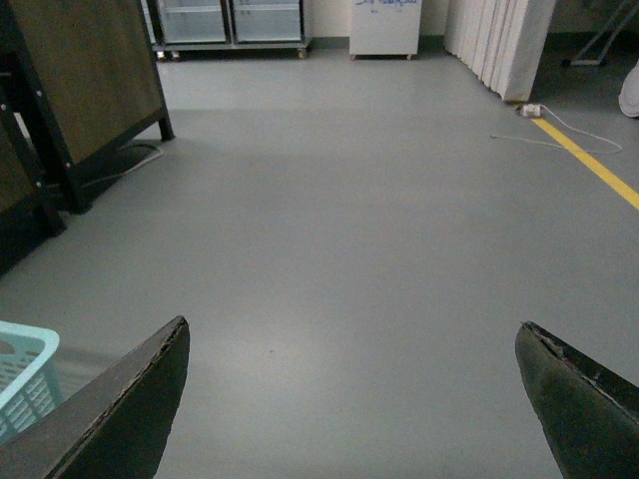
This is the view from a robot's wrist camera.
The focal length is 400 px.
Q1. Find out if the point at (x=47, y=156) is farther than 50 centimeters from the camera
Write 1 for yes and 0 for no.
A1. 1

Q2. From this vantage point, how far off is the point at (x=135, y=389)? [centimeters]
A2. 7.3 centimeters or so.

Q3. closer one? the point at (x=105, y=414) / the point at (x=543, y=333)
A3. Should be the point at (x=105, y=414).

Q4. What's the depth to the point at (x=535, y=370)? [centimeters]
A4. It's 9.1 centimeters away.

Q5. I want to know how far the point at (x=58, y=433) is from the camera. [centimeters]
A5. The point at (x=58, y=433) sits about 6.2 centimeters away.

